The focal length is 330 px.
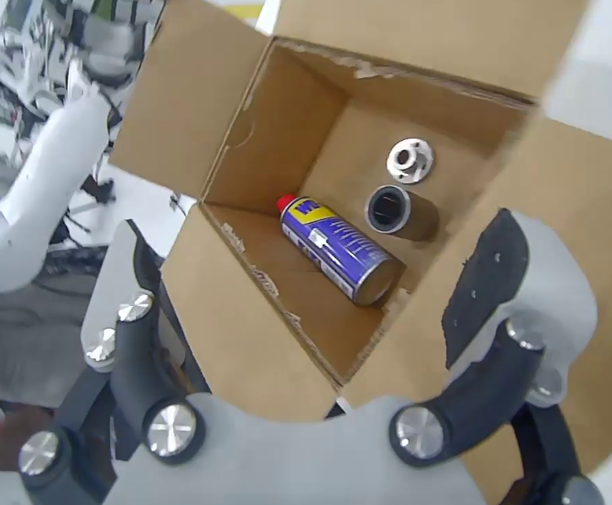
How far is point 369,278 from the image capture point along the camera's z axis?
361mm

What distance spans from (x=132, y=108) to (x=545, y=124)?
397mm

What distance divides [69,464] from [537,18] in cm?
26.4

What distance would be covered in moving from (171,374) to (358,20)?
29.5 centimetres

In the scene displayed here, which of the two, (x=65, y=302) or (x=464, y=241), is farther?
(x=65, y=302)

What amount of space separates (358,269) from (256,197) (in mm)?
203

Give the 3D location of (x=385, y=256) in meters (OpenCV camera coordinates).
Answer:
(0.085, 0.005, 0.365)

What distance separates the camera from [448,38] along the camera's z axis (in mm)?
198

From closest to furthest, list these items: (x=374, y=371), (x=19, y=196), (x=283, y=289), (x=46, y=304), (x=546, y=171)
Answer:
(x=546, y=171) < (x=374, y=371) < (x=283, y=289) < (x=19, y=196) < (x=46, y=304)

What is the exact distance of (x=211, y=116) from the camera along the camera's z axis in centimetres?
39.5

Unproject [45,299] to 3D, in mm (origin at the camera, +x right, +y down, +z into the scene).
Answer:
(-581, 106, 730)

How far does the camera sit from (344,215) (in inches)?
18.13

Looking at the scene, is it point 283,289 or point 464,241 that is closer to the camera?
point 464,241

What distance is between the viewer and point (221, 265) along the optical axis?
0.375 m

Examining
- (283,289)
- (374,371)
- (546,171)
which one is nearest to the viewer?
(546,171)

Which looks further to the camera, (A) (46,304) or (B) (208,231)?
(A) (46,304)

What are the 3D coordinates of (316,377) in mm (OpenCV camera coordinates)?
(7, 98, 270)

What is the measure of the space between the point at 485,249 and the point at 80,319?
92.1 cm

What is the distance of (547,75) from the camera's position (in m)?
0.162

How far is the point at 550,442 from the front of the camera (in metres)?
0.075

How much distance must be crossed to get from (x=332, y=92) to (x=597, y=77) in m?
0.304

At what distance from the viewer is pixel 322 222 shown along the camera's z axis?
409 millimetres

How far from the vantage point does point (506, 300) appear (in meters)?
0.075
